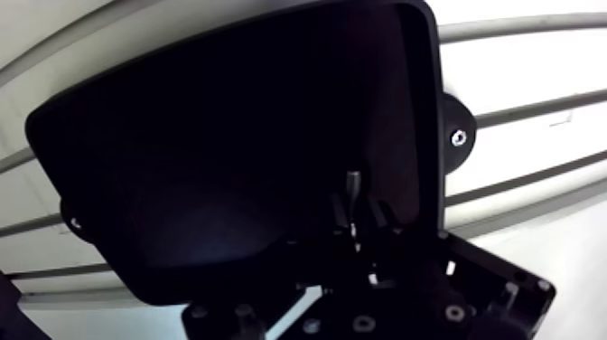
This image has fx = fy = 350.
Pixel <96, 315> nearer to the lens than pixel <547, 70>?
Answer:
nope
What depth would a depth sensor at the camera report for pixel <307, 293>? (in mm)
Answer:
213 mm
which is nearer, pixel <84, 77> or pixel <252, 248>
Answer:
pixel <84, 77>
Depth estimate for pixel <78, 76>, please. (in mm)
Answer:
145 mm
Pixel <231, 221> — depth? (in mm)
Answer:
174 mm
